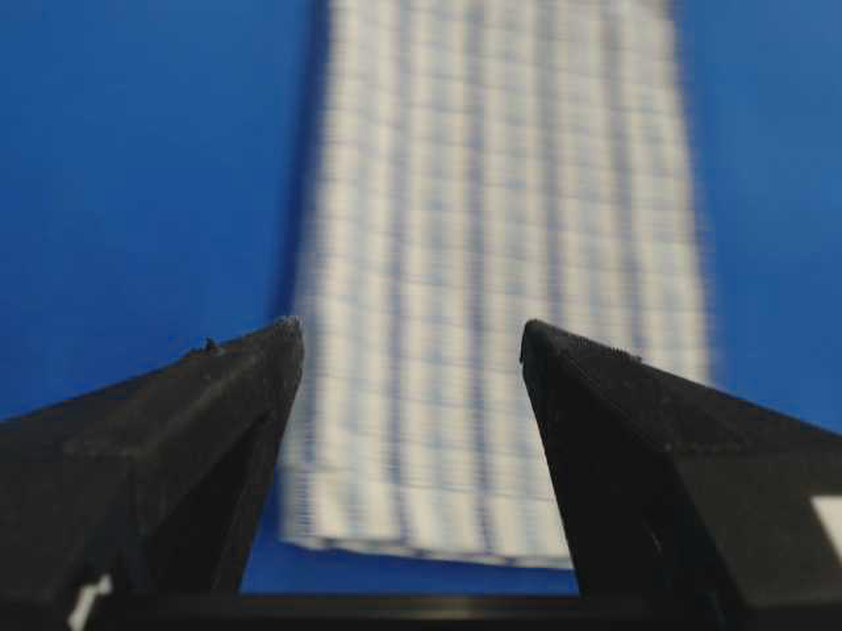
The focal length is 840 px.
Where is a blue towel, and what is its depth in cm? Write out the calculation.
Position in the image: (500, 263)
Edges: (301, 259), (703, 292)
Size in the image = √((703 − 301)² + (292 − 259)²) = 403 px
Actual size ≈ 14.2 cm
Depth = focal length × actual size / size in the image = 840 × 14.2 / 403 = 29.6 cm
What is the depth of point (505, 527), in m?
0.253
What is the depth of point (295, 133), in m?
0.288
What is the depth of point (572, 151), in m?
0.298
